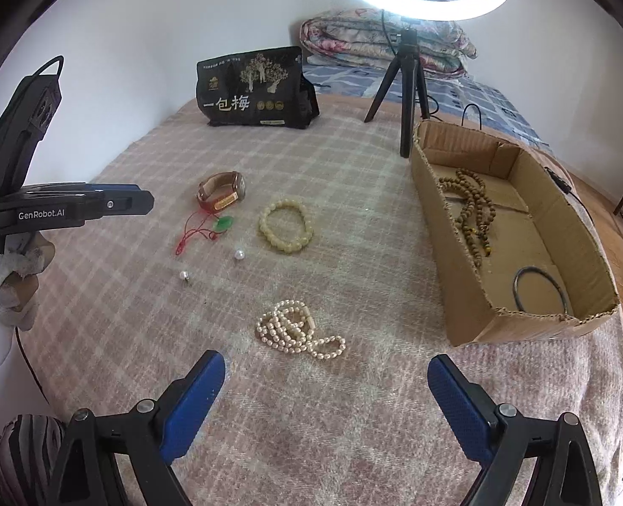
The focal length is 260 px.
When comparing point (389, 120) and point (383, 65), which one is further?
point (383, 65)

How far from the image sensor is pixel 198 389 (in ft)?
0.260

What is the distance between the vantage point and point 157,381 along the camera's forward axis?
15.9 centimetres

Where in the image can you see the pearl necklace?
(295, 328)

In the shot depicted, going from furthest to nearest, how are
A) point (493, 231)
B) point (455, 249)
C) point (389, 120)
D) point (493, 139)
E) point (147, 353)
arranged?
point (389, 120)
point (493, 139)
point (493, 231)
point (147, 353)
point (455, 249)

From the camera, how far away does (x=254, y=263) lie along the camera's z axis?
0.222 meters

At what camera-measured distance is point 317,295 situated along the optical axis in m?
0.198

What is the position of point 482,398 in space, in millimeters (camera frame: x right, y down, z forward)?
(58, 48, 63)

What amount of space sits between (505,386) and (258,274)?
0.711 feet

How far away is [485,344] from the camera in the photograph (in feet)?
0.515

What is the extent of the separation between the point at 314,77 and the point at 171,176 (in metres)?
0.681

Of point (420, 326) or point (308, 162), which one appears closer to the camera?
point (420, 326)

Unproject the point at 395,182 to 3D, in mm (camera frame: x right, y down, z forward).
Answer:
(97, -84, 286)

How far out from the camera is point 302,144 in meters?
0.360

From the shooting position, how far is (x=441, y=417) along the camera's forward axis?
12.9 cm

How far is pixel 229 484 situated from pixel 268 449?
3.9 centimetres

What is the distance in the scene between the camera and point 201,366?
3.54 inches

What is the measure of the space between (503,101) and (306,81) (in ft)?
3.412
